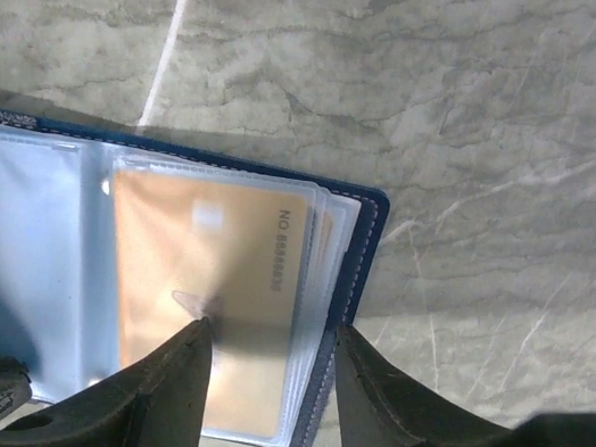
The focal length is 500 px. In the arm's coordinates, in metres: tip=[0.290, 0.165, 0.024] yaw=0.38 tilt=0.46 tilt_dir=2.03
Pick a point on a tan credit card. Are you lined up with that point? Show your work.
Tan credit card: pixel (208, 233)
Spot straight below the gripper: (272, 321)
Error right in the picture ≈ -0.018 m
Error up in the picture ≈ 0.029 m
Picture right, in the arm's axes = (cos(yaw), sin(yaw)) = (cos(0.38), sin(0.38)) = (0.929, 0.371)
Picture up, in the arm's axes = (-sin(yaw), cos(yaw)) = (-0.371, 0.929)
Move = error right · picture right + error up · picture up = -0.018 · (0.929, 0.371) + 0.029 · (-0.371, 0.929) = (-0.027, 0.020) m
New position = tip + move = (0.290, 0.165) + (-0.027, 0.020) = (0.263, 0.185) m
Distance to move = √((-0.027)² + 0.020²) = 0.034 m
Lined up (within 0.02 m)? 0.034 ≥ 0.02, so no
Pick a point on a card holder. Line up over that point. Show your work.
Card holder: pixel (24, 253)
Spot straight below the gripper: (272, 321)
Error right in the picture ≈ -0.073 m
Error up in the picture ≈ 0.023 m
Picture right, in the arm's axes = (cos(yaw), sin(yaw)) = (cos(0.38), sin(0.38)) = (0.929, 0.371)
Picture up, in the arm's axes = (-sin(yaw), cos(yaw)) = (-0.371, 0.929)
Move = error right · picture right + error up · picture up = -0.073 · (0.929, 0.371) + 0.023 · (-0.371, 0.929) = (-0.076, -0.006) m
New position = tip + move = (0.290, 0.165) + (-0.076, -0.006) = (0.214, 0.159) m
Distance to move = √((-0.076)² + (-0.006)²) = 0.076 m
Already lined up (within 0.02 m)? 0.076 ≥ 0.02, so no
